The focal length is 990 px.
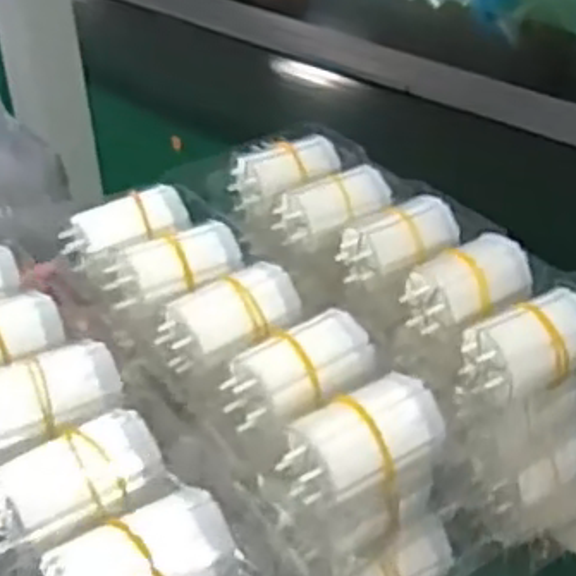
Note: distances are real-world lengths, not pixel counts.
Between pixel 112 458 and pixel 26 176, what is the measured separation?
1.080 ft

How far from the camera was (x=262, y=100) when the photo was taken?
142.6 cm

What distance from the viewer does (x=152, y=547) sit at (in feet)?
1.12

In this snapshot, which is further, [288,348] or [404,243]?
[404,243]

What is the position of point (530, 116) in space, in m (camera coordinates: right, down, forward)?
(0.305, -0.216, 1.205)

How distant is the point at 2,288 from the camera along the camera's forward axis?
19.20 inches

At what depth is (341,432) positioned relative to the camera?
37.8 cm

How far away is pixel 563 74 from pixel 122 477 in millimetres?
1636

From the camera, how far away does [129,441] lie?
38.6 cm

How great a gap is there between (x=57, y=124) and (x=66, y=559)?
418 mm

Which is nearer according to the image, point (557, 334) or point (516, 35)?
point (557, 334)

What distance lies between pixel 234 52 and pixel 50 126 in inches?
28.51

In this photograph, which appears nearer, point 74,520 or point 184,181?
point 74,520

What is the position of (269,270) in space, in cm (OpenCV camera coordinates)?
(-0.8, -0.8, 46.5)

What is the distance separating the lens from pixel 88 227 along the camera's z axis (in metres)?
0.52

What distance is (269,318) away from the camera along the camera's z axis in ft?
1.49

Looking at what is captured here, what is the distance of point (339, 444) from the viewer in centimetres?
37.7

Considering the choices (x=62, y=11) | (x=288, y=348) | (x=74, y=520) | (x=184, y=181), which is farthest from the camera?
(x=62, y=11)

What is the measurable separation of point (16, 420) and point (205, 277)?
0.12 meters

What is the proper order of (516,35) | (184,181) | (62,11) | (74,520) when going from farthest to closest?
(516,35) → (62,11) → (184,181) → (74,520)

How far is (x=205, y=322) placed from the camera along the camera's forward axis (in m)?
0.45

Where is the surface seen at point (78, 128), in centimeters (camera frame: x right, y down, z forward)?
(-14.6, -11.3, 71.0)

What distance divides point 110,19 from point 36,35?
699mm
